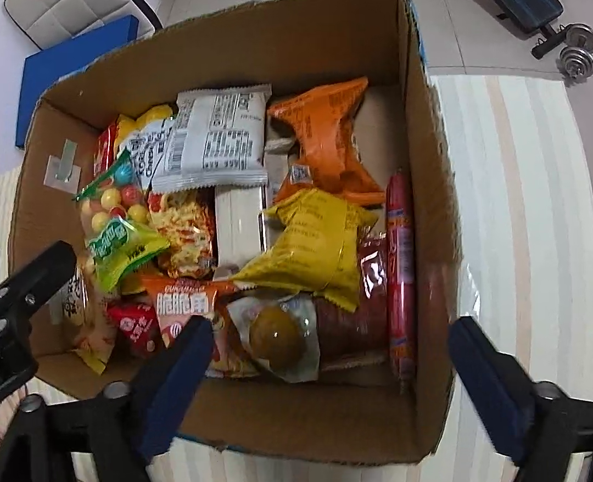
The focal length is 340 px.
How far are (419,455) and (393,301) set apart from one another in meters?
0.104

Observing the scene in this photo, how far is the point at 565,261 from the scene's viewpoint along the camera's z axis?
0.208 m

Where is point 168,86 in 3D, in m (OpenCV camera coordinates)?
(-0.110, -0.127, 0.250)

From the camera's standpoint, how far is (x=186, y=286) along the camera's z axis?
0.238 metres

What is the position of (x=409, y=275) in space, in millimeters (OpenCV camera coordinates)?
(71, 23, 207)

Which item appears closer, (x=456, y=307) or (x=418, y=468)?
(x=456, y=307)

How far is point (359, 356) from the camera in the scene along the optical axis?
22.6 centimetres

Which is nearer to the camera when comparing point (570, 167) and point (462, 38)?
point (570, 167)

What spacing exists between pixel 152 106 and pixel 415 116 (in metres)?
0.233

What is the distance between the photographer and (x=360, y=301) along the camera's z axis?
0.221 meters

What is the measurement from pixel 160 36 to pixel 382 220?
20.9cm

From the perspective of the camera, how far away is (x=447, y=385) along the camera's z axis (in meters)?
0.123

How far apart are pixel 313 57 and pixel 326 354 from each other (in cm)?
21.2

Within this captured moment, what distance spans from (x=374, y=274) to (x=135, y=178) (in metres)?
0.199

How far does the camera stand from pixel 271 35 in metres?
0.196

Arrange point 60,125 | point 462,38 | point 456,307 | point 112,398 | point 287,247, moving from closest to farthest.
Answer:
point 112,398 < point 456,307 < point 287,247 < point 60,125 < point 462,38

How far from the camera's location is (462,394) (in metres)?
0.221

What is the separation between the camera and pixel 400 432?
5.90 inches

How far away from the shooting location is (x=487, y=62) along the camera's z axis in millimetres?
892

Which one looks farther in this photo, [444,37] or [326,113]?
[444,37]

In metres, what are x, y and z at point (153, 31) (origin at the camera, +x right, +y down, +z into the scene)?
(-0.415, -0.575, 0.756)

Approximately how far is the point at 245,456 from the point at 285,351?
0.125m

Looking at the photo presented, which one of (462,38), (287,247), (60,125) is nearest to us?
(287,247)
